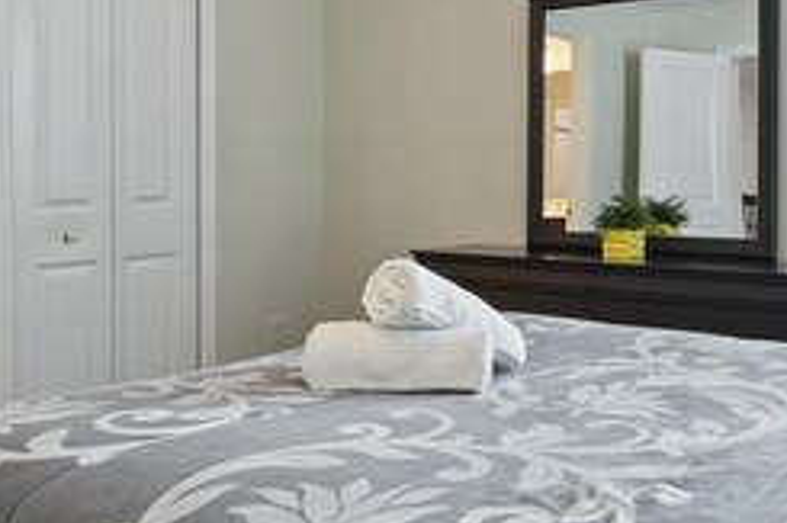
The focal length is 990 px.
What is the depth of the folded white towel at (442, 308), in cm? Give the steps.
Endpoints: (364, 282), (527, 345)
Physical span ~ 32.6 cm
Apparent span = sqrt((527 - 364)**2 + (345 - 282)**2) = 175 px
Distance = focal length * physical span / apparent span = 990 * 32.6 / 175 = 184.4 cm
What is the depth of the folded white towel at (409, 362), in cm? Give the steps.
Endpoints: (301, 356), (495, 359)
Physical span ~ 34.1 cm
Apparent span = sqrt((495 - 301)**2 + (359 - 356)**2) = 194 px
Distance = focal length * physical span / apparent span = 990 * 34.1 / 194 = 174.0 cm
